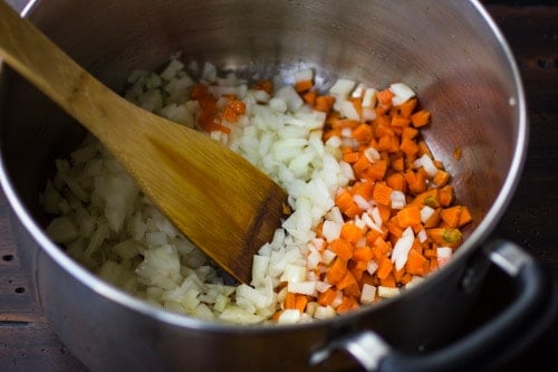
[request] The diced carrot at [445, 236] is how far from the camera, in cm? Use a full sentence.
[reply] The camera sees the diced carrot at [445, 236] at a depth of 55.6 centimetres.
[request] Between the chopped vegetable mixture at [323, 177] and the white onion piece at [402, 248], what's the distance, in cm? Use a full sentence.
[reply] Going straight from the chopped vegetable mixture at [323, 177] to the white onion piece at [402, 248] covers 5.8 centimetres.
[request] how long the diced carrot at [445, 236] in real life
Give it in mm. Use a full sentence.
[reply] A ruler laid along the diced carrot at [445, 236] would read about 17 millimetres.
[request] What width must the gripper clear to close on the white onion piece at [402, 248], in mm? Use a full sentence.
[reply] From the image, the width of the white onion piece at [402, 248] is estimated at 7 millimetres.
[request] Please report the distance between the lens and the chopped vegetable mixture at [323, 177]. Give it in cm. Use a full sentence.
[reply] From the lens, the chopped vegetable mixture at [323, 177] is about 58.4 centimetres away.
